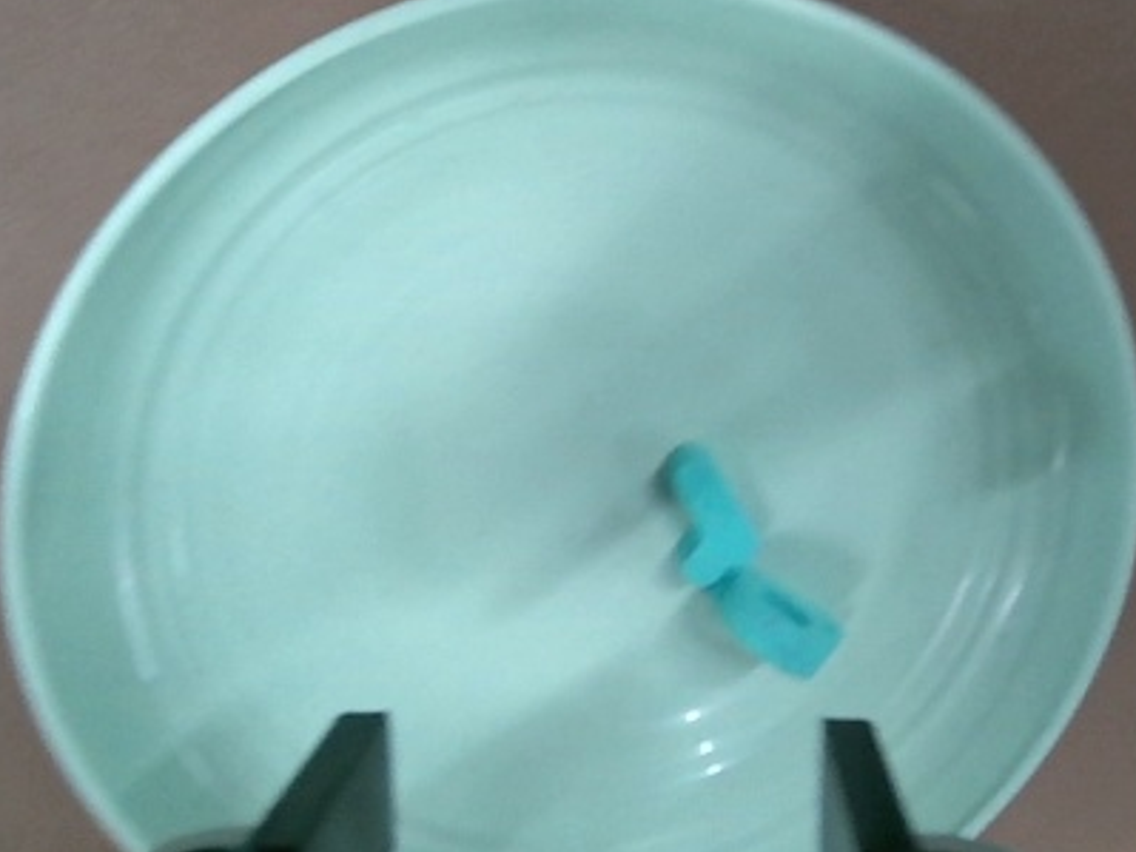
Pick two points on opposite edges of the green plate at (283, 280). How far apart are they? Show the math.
True size ≈ 19.6 cm
Edge pixels: (117, 207), (1037, 764)
Apparent size = √((1037 − 117)² + (764 − 207)²) = 1075 px
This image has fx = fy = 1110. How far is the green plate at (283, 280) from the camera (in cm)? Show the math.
Distance = focal length × true size ÷ apparent size = 1110 × 19.6 ÷ 1075 = 20.2 cm
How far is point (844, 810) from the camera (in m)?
0.128
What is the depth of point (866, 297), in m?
0.207
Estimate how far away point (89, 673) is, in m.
0.183
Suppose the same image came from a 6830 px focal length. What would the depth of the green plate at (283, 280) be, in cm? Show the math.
Distance = focal length × true size ÷ apparent size = 6830 × 19.6 ÷ 1075 = 124.5 cm
